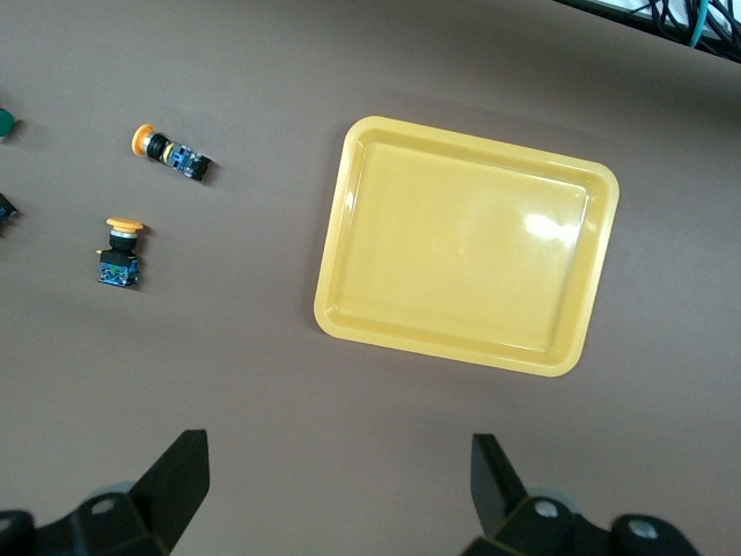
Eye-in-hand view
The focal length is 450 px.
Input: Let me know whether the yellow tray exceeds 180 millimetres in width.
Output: yes
